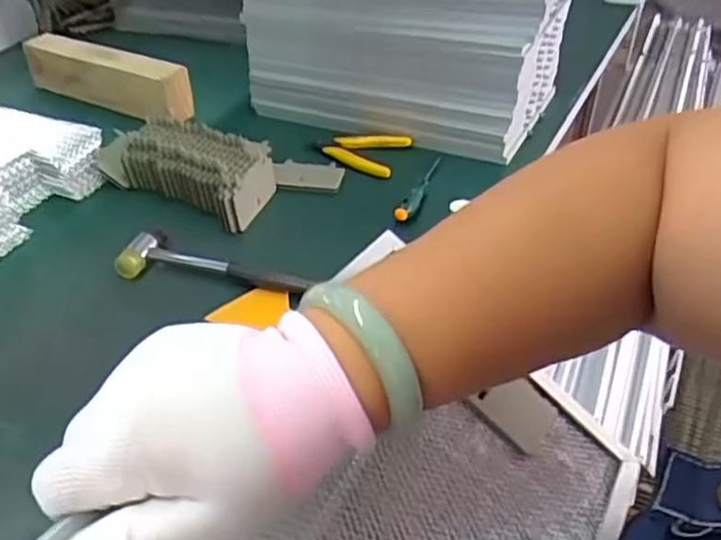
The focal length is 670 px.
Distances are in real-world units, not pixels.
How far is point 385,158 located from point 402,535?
1.651ft

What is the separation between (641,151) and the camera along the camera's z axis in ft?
0.995

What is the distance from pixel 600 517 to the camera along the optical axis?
14.68 inches

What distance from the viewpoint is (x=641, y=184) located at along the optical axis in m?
0.289

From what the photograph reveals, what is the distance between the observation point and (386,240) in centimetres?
40.6

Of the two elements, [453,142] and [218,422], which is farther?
[453,142]

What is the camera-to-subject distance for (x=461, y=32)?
692 mm

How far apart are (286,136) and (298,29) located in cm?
15.1

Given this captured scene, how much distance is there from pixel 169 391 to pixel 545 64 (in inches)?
25.34

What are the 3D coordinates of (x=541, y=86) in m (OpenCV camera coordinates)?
(0.203, -0.207, 0.785)

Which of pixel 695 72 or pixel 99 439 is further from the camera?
pixel 695 72

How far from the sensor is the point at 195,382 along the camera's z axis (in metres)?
0.257

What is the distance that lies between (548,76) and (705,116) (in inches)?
20.55

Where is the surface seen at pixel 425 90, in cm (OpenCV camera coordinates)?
(6.8, -19.1, 73.0)

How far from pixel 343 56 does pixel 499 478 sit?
0.526 meters

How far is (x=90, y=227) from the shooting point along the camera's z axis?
2.299 ft

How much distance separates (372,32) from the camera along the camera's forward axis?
70.9 cm

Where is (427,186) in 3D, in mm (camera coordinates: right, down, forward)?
(67, -83, 690)

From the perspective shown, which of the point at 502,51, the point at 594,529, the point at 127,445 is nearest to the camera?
the point at 127,445

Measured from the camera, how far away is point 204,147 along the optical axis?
0.709 m

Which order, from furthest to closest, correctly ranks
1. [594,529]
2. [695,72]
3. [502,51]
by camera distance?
[695,72]
[502,51]
[594,529]

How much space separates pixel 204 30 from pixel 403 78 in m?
0.518

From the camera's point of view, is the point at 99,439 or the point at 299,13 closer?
the point at 99,439
